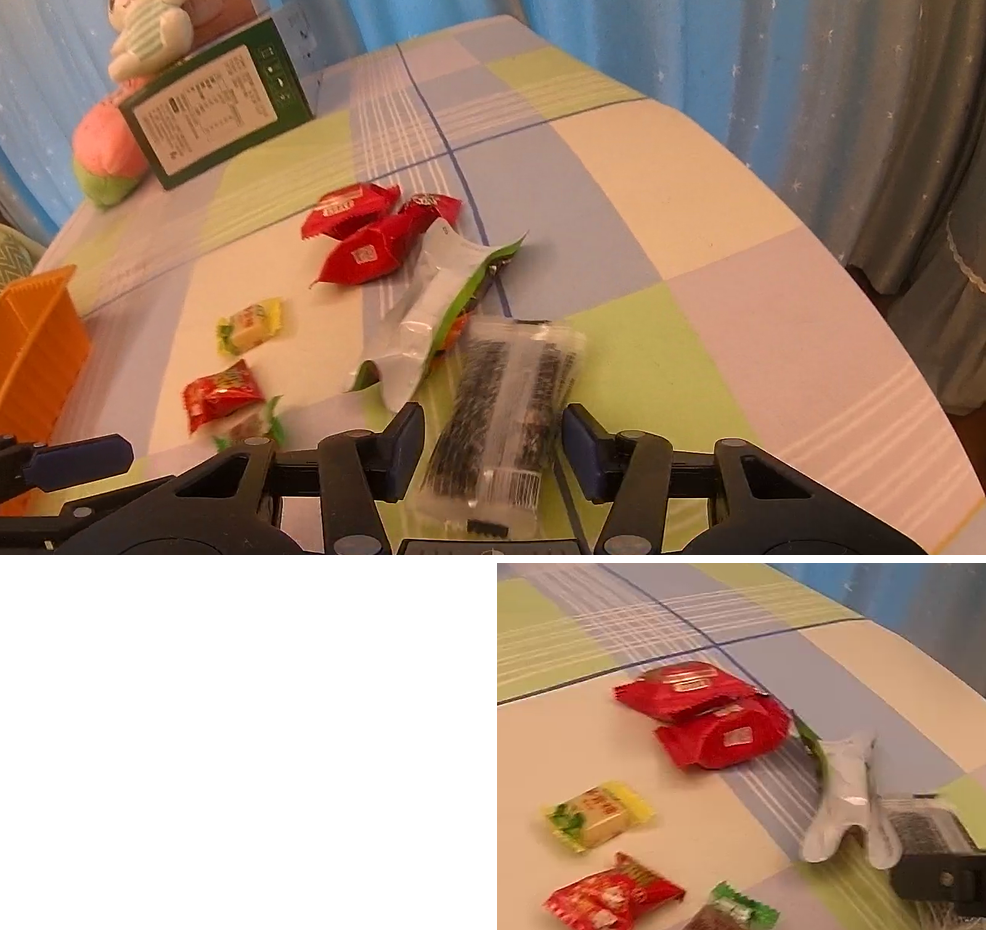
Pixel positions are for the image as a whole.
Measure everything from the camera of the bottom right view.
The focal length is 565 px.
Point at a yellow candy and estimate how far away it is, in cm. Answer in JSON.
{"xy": [598, 816], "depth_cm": 24.3}
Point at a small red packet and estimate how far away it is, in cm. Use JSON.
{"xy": [612, 902], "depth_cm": 20.6}
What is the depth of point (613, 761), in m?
0.28
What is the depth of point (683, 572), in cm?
46.6
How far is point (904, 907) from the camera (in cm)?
24.1
